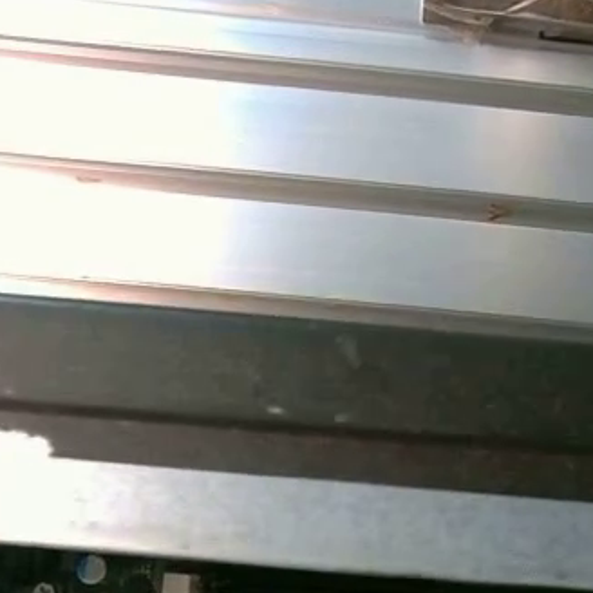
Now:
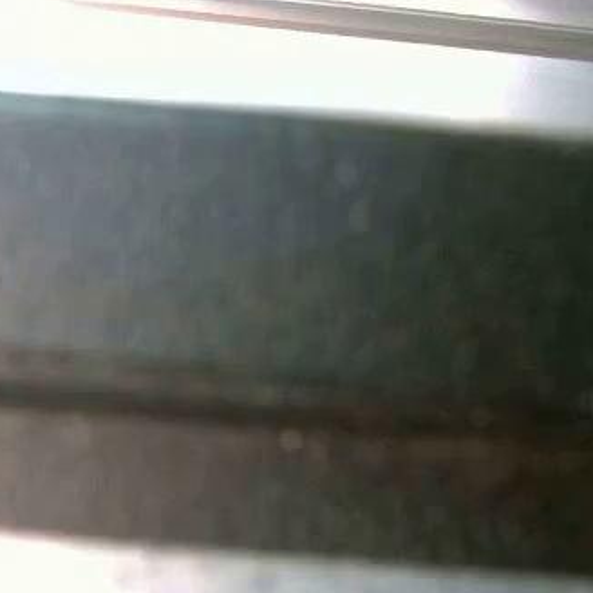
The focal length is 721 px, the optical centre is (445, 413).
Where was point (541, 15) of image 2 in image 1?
out of view
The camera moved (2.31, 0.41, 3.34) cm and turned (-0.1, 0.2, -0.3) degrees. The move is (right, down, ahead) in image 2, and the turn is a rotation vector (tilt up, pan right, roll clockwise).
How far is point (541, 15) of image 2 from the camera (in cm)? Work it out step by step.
Match in image 1: out of view, so can't triangulate
Estimated depth ≈ 20.4 cm
